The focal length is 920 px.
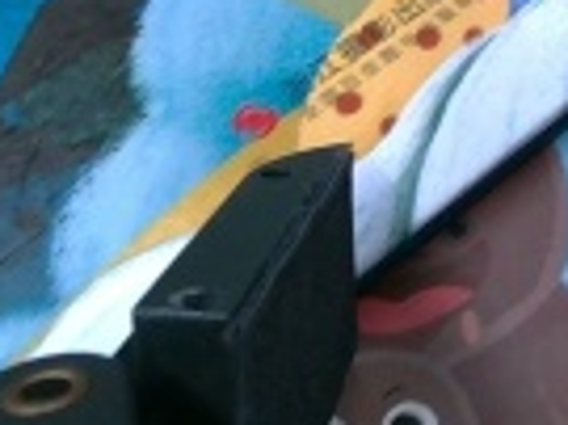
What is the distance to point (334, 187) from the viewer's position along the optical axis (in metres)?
0.086

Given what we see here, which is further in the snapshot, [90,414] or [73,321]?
[73,321]

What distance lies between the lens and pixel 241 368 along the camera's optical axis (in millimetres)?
67

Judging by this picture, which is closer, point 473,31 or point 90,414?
point 90,414

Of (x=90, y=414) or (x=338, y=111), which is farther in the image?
(x=338, y=111)

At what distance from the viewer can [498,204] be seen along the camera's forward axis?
11.5 cm

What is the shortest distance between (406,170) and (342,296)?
0.078 ft

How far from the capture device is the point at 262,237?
76mm

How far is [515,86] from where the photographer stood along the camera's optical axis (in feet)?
0.383

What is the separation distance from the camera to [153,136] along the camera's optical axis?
0.107 m

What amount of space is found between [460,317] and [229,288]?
4.8 cm

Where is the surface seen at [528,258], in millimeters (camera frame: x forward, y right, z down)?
(111, 30, 6)

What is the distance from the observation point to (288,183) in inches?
3.40

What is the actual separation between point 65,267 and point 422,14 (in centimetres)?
4.9

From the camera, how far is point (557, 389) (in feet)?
0.339

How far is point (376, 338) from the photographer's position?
0.347ft

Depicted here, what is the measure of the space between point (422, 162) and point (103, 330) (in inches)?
1.55

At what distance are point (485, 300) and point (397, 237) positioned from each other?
0.015 meters

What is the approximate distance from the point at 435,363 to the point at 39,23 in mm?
62

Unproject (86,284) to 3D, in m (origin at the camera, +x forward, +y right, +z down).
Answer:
(0.100, -0.019, 0.007)

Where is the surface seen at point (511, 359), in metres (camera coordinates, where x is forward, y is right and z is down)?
(0.106, 0.027, 0.018)
